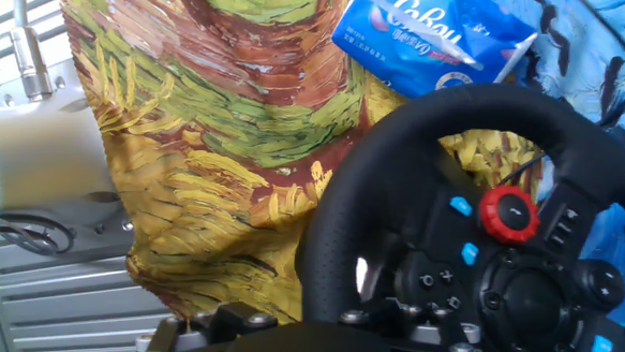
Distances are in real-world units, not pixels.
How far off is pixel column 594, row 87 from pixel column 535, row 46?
It's about 2.3 inches.
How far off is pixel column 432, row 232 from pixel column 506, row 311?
It's about 2.4 inches.
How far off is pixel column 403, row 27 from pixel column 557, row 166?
It's about 6.3 inches.
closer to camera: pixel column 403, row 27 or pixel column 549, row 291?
Pixel column 549, row 291 is in front.
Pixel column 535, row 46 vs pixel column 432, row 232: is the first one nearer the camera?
No
